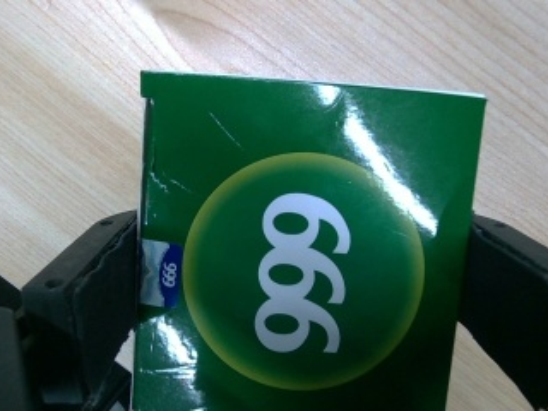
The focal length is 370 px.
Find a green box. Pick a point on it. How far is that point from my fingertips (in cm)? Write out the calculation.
Where the fingertips would meet: at (290, 227), depth ≈ 11.2 cm
Green box: at (309, 177), depth ≈ 8.1 cm
Forward = object depth - fingertip depth = 8.1 - 11.2 = -3.1 cm
Right of the fingertips ≈ 0.1 cm
Down from the fingertips ≈ -1.3 cm
Straight-line distance = √(forward² + right² + down²) = √((-3.1)² + 0.1² + (-1.3)²) = 3.4 cm
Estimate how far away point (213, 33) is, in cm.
15.4
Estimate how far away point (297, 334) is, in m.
0.085
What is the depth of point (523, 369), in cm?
7.1
